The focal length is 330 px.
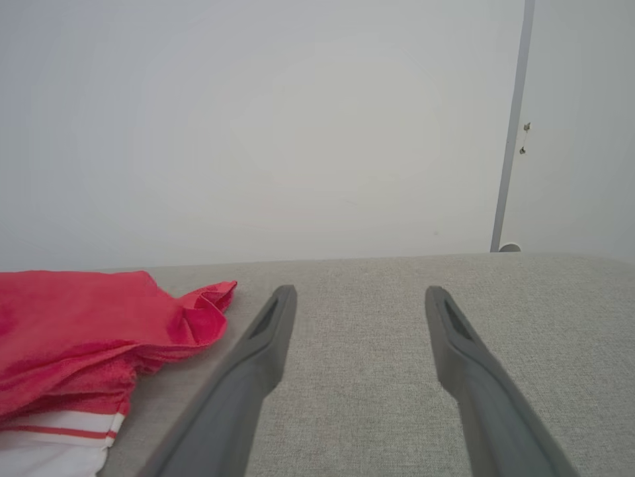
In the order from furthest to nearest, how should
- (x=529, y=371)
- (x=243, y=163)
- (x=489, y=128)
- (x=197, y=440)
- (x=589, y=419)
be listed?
(x=243, y=163)
(x=489, y=128)
(x=529, y=371)
(x=589, y=419)
(x=197, y=440)

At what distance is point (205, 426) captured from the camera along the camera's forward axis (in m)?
0.068

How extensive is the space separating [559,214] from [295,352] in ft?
1.876

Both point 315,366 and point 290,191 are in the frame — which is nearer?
point 315,366

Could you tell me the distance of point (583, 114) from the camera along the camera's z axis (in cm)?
48.7

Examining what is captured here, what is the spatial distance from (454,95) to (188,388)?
18.89 inches

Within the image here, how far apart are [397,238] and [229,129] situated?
1.052ft

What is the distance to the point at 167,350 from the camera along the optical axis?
0.237 meters

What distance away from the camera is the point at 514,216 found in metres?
0.577

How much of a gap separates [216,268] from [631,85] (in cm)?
68.8

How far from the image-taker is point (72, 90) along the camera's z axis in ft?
1.698

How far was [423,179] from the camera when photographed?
1.686 feet

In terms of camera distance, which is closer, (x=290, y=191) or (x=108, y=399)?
(x=108, y=399)

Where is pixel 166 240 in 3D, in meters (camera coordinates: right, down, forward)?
(-0.264, 0.004, 0.615)

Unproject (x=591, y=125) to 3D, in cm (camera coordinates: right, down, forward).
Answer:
(45.7, -18.9, 49.2)

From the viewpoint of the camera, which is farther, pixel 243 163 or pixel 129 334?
pixel 243 163

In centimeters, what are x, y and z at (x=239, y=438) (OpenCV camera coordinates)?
(-1.7, 4.3, 7.2)

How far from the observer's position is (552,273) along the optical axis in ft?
1.077

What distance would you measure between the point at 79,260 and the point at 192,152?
1.048 feet

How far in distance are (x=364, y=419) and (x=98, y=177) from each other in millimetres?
576

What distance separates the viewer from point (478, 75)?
44.4 centimetres

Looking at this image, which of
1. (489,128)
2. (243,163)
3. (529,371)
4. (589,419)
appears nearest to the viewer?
(589,419)

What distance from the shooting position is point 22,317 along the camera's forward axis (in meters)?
0.225
